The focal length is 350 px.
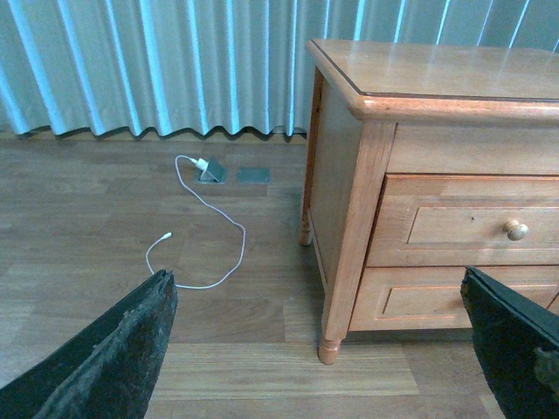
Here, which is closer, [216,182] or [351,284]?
[351,284]

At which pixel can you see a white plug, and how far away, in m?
(203, 163), 1.304 m

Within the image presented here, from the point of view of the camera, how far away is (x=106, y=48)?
1345 mm

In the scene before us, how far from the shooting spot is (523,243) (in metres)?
0.50

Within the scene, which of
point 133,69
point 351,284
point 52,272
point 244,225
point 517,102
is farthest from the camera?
point 133,69

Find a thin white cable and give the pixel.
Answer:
[244, 231]

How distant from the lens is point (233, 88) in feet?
4.86

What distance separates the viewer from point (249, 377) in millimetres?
643

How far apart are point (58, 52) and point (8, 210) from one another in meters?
0.67

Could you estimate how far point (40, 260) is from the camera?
35.37 inches

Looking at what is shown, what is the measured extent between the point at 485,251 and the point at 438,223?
0.10 metres

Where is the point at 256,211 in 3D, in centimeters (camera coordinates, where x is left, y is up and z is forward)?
(7.3, 0.8, 111.0)

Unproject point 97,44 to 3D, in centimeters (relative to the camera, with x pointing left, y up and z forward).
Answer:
(70.4, 65.6, 133.5)

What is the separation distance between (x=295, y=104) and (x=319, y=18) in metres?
0.35

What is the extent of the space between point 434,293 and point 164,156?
47.50 inches

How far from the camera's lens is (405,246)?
19.08 inches

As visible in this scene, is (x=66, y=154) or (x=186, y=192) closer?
(x=186, y=192)

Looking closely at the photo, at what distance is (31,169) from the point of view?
1310mm

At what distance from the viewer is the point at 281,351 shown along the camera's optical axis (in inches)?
27.20
